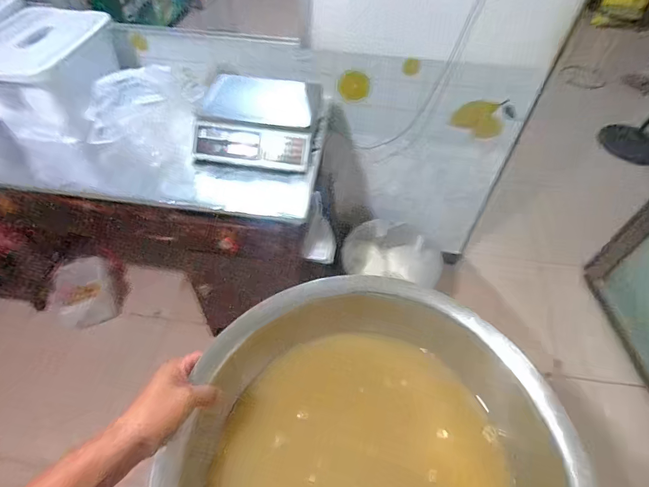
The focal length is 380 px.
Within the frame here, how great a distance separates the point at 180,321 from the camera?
168.3 centimetres

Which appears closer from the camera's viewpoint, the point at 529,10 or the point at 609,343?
the point at 529,10

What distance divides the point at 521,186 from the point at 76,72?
6.257 ft

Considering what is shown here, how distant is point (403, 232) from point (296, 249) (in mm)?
610

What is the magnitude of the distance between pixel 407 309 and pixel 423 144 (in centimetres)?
93.3

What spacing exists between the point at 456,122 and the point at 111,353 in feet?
5.350

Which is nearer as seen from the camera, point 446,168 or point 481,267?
point 446,168

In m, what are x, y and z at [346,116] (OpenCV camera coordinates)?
(0.078, -0.446, 1.327)

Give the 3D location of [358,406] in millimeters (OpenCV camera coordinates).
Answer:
(48, 225, 523)

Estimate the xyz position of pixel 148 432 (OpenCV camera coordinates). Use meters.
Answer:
(-0.187, 0.200, 0.399)

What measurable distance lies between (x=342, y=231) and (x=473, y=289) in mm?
732

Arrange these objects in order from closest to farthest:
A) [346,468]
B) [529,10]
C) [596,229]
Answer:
[346,468] < [529,10] < [596,229]

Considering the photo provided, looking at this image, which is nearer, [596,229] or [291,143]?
[291,143]

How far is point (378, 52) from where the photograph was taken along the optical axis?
1.184m

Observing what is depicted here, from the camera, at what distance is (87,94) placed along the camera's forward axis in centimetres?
111.0

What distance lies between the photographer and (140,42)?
120.4 cm

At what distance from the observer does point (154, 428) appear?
0.405 m

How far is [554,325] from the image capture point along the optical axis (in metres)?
1.643

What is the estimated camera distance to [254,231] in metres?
1.029

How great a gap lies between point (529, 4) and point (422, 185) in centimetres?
66.2

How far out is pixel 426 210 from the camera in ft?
5.163

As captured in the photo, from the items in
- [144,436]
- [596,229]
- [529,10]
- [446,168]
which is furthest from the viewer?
[596,229]

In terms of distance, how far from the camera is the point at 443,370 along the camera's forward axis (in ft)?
1.837
